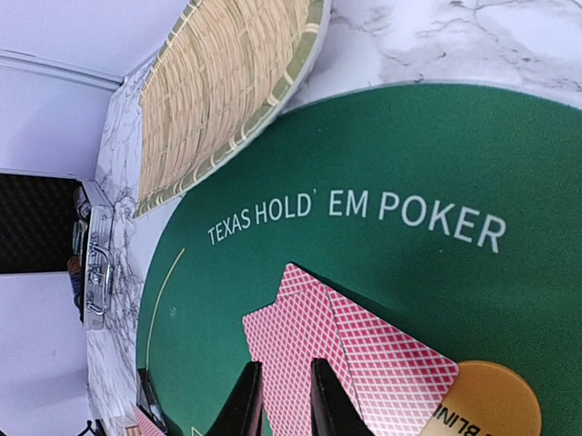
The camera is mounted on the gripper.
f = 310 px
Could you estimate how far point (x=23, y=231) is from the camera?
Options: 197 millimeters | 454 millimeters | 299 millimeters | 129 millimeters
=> 454 millimeters
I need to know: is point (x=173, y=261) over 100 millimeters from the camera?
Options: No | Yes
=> Yes
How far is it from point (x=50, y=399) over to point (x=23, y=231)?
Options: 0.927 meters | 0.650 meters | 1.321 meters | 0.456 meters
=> 0.456 meters
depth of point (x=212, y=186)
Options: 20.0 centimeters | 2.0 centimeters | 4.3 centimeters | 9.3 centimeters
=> 20.0 centimeters
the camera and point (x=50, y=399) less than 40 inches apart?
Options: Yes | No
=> Yes
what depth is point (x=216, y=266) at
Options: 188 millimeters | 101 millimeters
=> 188 millimeters
